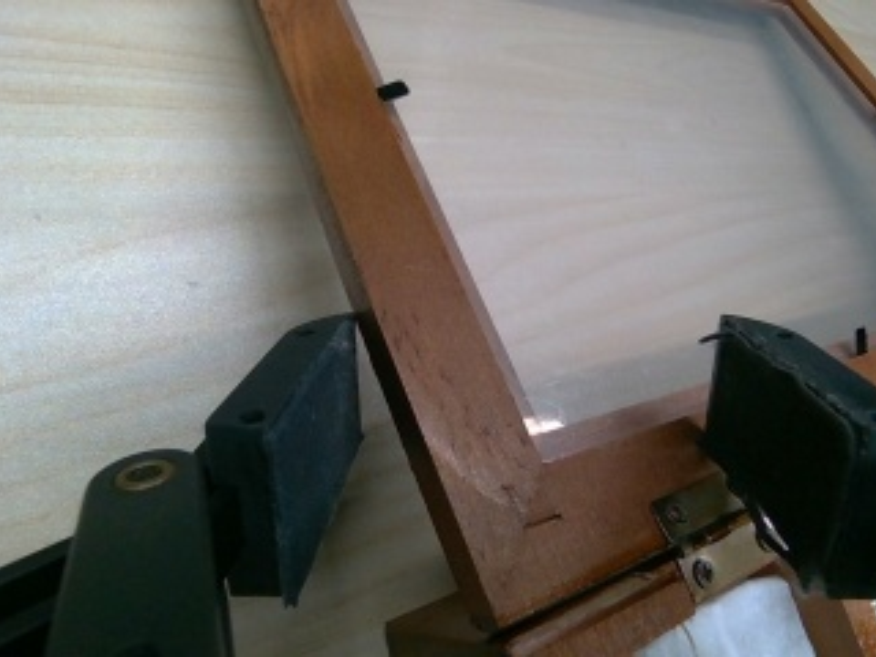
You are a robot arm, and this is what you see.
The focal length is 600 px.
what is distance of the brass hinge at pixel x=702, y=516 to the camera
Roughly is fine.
approximately 9 centimeters
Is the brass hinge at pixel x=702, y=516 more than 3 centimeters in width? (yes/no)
no
